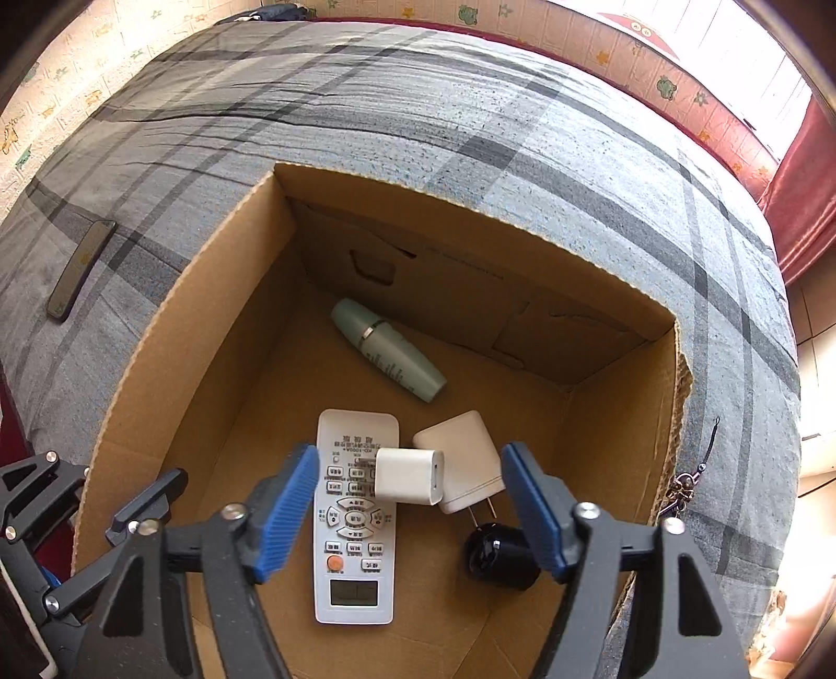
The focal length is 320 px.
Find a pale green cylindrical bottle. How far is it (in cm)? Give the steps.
Position in the image: (390, 355)
Opposite edges: (336, 304), (437, 394)
Span in the image = sqrt((437 - 336)^2 + (394 - 304)^2) = 135 px
Physical span: about 8.8 cm
Depth = focal length * physical span / span in the image = 320 * 8.8 / 135 = 20.9 cm
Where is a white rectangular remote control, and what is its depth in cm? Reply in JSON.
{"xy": [354, 515], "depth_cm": 16.3}
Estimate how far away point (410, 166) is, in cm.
28.8
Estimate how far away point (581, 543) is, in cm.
6.1
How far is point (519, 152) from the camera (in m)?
0.309
